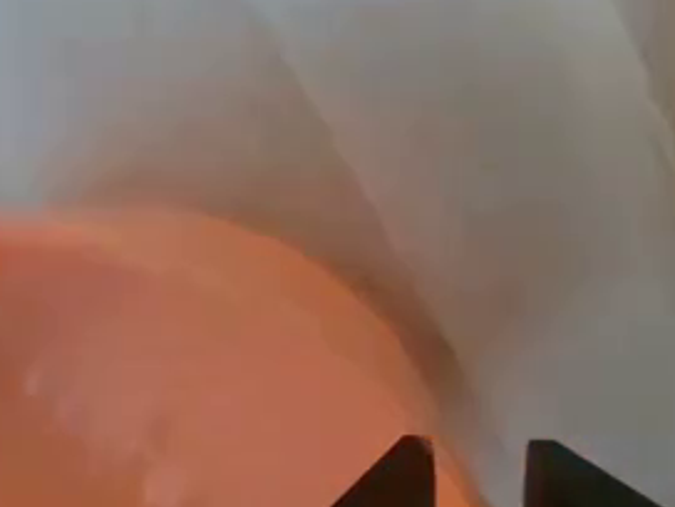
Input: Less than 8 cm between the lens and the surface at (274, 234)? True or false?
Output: false
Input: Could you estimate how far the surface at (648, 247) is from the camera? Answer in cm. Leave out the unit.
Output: 12
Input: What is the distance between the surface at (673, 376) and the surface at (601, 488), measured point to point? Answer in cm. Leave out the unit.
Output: 5
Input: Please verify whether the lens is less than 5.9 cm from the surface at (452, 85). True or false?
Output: false
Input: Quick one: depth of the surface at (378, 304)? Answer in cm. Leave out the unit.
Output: 13
